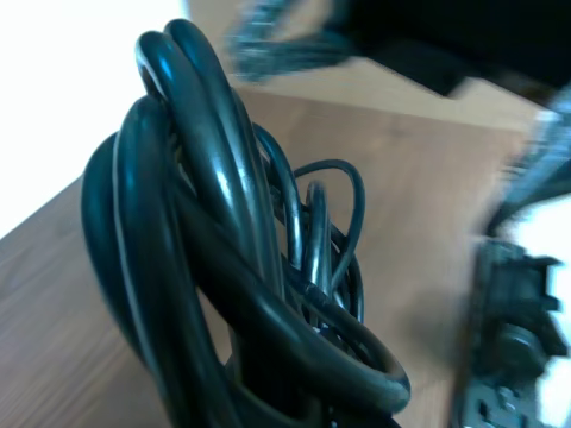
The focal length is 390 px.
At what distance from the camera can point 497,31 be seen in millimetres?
140

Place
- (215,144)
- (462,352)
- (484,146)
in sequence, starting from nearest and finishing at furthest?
(215,144) < (462,352) < (484,146)

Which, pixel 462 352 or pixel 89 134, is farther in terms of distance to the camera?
pixel 89 134

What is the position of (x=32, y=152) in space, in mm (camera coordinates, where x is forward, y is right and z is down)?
(675, -439, -107)

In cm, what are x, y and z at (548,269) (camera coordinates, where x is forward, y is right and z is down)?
(33.6, 23.4, 4.9)

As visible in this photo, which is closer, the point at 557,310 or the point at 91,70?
the point at 557,310

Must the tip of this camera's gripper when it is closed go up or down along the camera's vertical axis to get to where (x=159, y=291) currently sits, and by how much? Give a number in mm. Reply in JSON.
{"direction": "up", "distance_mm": 22}

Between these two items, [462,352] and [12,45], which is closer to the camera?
[462,352]

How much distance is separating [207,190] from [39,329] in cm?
58.2

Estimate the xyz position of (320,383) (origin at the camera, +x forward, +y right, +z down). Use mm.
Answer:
(66, 6, 29)

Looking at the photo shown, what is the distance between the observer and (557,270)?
33.7 centimetres

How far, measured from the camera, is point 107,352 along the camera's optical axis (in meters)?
0.50

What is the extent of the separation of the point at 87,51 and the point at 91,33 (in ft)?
0.11

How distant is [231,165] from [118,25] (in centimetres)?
85.8

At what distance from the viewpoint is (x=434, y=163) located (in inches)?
28.98

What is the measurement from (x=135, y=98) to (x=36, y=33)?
9.41 inches

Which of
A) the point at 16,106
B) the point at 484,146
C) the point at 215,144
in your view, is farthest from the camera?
the point at 484,146

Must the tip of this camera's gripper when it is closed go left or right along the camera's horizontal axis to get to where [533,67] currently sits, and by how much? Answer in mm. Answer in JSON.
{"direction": "right", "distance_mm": 91}

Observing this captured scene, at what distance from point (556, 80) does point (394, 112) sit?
0.78 m

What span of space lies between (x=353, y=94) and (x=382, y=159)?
9.00 inches

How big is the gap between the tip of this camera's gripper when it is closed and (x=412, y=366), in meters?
0.42

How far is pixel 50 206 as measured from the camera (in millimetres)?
713

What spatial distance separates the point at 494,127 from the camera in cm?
81.4

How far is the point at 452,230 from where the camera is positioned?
0.61 m

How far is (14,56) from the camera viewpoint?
24.03 inches

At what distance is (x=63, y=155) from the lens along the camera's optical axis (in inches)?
28.77

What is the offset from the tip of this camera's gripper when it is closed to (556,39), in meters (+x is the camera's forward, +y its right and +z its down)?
(0.034, 0.092, -0.094)
